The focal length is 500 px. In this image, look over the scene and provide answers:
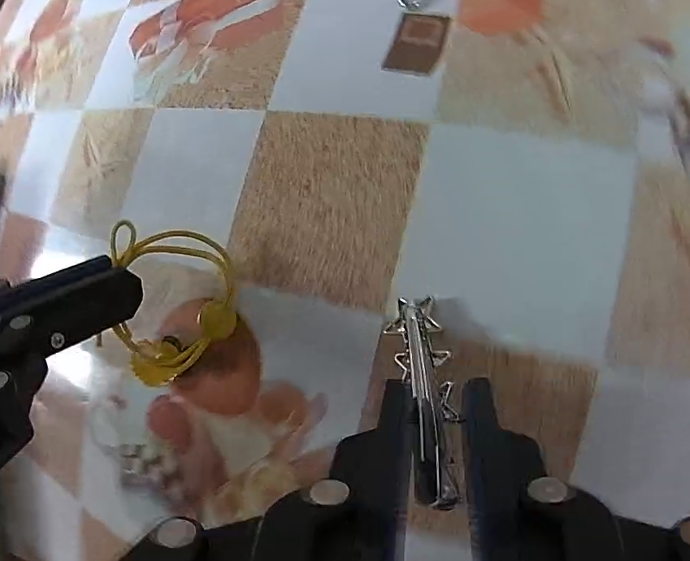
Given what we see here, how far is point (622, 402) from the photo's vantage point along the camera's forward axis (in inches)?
4.83

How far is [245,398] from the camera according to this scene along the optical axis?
0.17 metres

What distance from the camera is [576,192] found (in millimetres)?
135

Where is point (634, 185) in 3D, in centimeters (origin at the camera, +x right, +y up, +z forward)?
(8.4, 2.8, 12.7)

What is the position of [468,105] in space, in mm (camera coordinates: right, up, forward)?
(39, 57, 151)

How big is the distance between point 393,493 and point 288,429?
0.302 feet

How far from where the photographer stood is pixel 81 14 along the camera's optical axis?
0.878 feet

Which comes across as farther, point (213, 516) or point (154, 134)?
point (154, 134)

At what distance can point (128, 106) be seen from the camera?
223 mm

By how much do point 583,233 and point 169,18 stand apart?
22.1 cm

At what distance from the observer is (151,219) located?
0.666 feet

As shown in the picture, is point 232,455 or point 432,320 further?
point 232,455

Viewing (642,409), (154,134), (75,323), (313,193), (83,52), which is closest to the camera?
(642,409)

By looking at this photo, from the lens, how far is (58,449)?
0.721 feet

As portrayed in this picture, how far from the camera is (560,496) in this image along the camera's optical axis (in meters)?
0.07

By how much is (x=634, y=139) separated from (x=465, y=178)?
2.15 inches

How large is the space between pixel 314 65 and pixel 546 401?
0.14m
